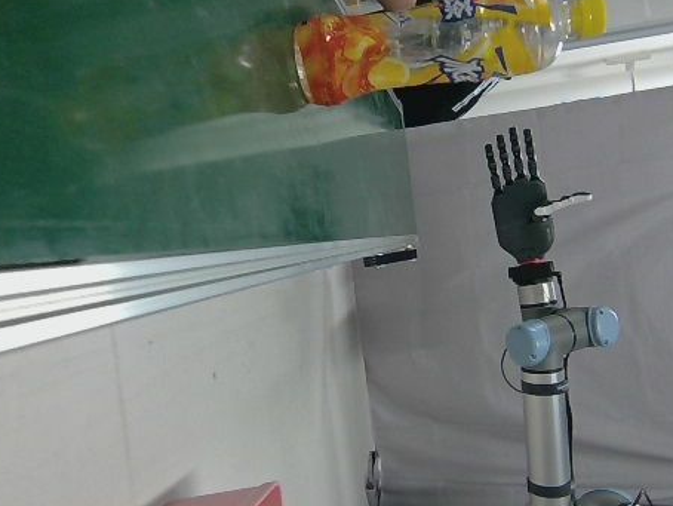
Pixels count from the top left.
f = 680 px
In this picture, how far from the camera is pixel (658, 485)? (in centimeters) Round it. Pixel (658, 485) sits about 161 centimeters away.
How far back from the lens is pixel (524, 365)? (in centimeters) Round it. I'd estimate 118 centimeters.
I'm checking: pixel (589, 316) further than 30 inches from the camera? Yes
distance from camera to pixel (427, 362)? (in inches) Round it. Depth: 67 inches.
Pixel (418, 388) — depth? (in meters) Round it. Looks like 1.71 meters.
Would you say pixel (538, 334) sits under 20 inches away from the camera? No
